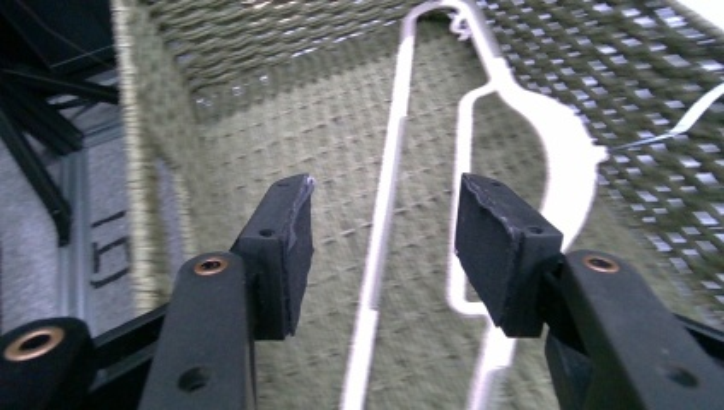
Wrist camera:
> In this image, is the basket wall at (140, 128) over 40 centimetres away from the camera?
no
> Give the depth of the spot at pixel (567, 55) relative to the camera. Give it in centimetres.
roughly 23.9 centimetres
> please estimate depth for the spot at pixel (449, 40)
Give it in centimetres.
roughly 33.9 centimetres
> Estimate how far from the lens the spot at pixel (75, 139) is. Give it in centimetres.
roughly 121.0 centimetres
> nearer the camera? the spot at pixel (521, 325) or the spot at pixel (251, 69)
the spot at pixel (521, 325)
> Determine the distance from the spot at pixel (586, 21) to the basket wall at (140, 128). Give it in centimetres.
roughly 25.0 centimetres
